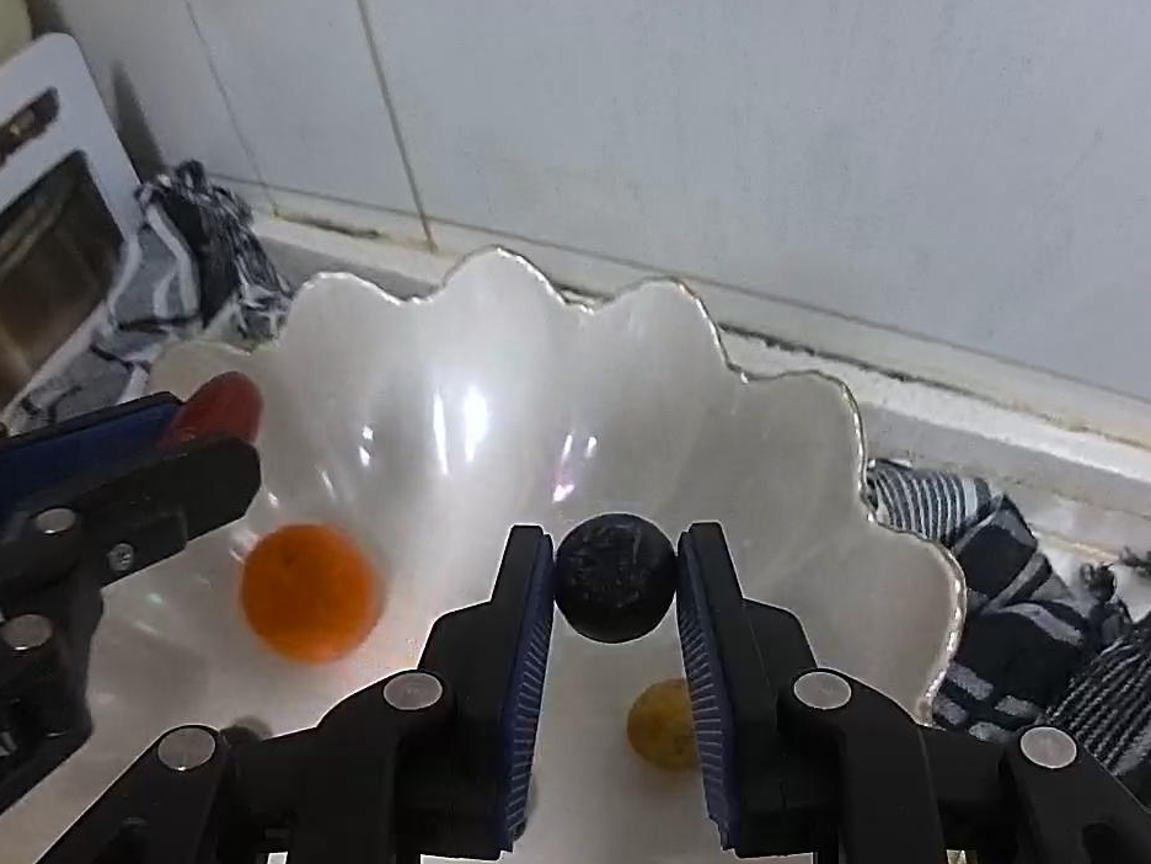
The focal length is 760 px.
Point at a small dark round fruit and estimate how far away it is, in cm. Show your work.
Location: (613, 564)
Endpoints: (616, 515), (616, 643)
Size in pixels = 643 - 515 = 128 px
Actual size ≈ 2.1 cm
Distance from the camera = focal length * actual size / size in pixels = 760 * 2.1 / 128 = 12.5 cm
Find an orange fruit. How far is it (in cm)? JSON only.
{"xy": [311, 592], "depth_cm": 20.6}
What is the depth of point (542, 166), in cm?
24.9
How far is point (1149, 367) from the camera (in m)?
0.187
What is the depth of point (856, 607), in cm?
18.1
